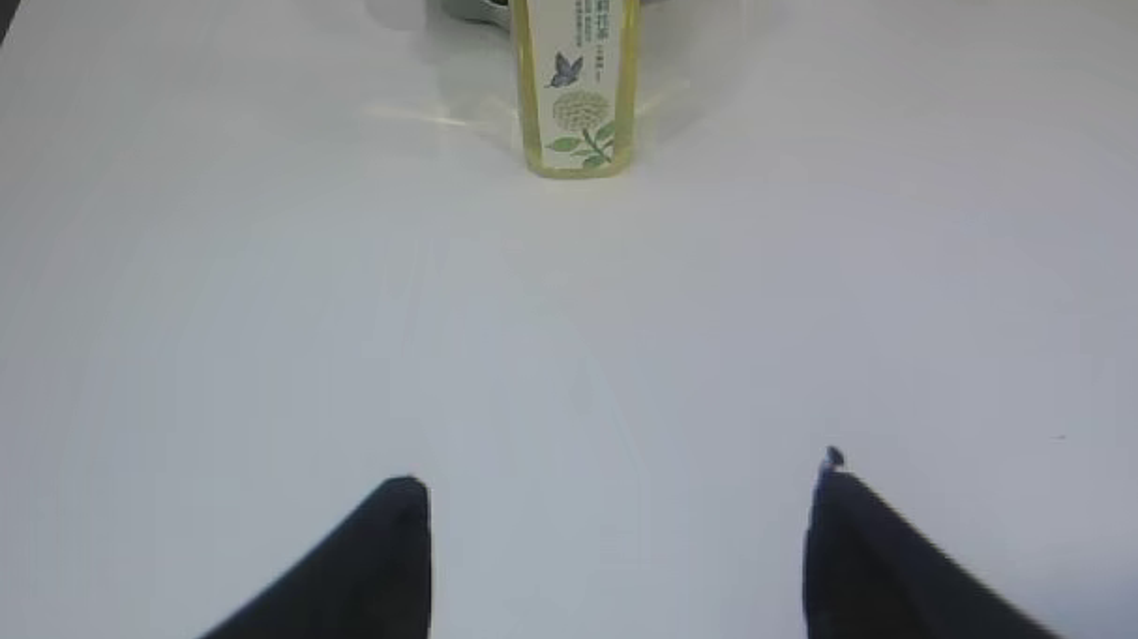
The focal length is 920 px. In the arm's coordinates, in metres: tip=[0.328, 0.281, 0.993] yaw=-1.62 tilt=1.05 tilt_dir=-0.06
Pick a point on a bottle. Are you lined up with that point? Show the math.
Bottle: pixel (576, 40)
Where the gripper would land if lowered vertically: below the picture
Offset right in the picture ≈ -0.013 m
Offset up in the picture ≈ 0.314 m
Picture right, in the arm's axes = (cos(yaw), sin(yaw)) = (cos(-1.62), sin(-1.62)) = (-0.049, -0.999)
Picture up, in the arm's axes = (-sin(yaw), cos(yaw)) = (0.999, -0.049)
Move = offset right × picture right + offset up × picture up = -0.013 × (-0.049, -0.999) + 0.314 × (0.999, -0.049) = (0.314, -0.002) m
Target = tip + move = (0.328, 0.281) + (0.314, -0.002) = (0.642, 0.279) m
Distance to move = √(0.314² + (-0.002)²) = 0.314 m
Lined up (within 0.02 m)? 0.314 ≥ 0.02, so no
